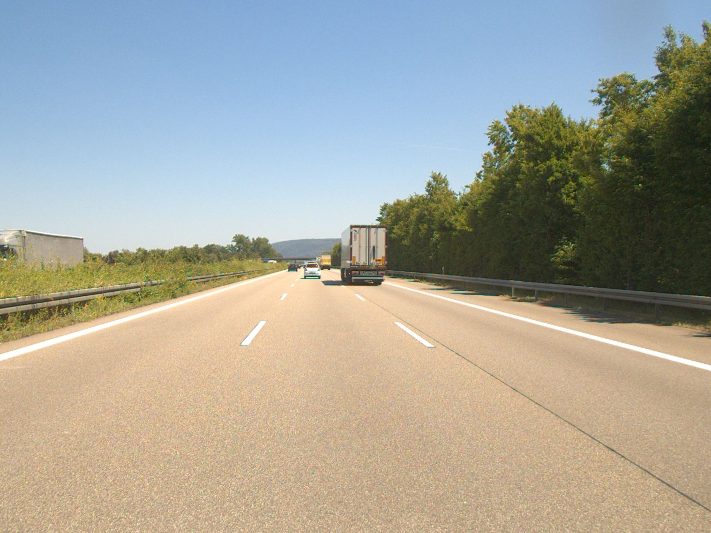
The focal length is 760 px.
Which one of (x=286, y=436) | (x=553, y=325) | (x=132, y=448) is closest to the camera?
(x=132, y=448)

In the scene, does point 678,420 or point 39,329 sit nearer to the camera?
point 678,420

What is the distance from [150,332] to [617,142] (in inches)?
861

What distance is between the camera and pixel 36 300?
17070mm

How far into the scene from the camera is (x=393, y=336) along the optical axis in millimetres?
15803

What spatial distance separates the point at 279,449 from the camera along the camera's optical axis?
622 centimetres

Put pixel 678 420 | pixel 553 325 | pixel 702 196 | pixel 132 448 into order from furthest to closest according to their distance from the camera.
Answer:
1. pixel 702 196
2. pixel 553 325
3. pixel 678 420
4. pixel 132 448

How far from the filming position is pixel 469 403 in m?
8.44

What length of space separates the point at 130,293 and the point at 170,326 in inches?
311

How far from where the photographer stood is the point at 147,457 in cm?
587

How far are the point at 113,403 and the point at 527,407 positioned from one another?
4483 millimetres

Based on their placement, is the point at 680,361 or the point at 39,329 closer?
the point at 680,361

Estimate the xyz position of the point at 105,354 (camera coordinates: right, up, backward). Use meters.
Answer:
(-4.13, -1.39, -12.39)

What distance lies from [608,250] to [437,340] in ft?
66.4

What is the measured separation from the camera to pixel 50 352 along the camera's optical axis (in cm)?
1254

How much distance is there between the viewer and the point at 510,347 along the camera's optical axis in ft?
46.3

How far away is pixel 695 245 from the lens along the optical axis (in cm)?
2522

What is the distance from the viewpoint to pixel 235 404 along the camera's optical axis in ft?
26.5

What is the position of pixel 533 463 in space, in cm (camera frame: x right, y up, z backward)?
(137, -144, -590)

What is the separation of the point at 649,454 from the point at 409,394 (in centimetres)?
325

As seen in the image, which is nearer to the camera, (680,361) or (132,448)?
(132,448)

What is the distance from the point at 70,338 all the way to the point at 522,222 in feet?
110

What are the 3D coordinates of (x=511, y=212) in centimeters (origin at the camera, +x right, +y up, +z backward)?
(916, 304, -4481)
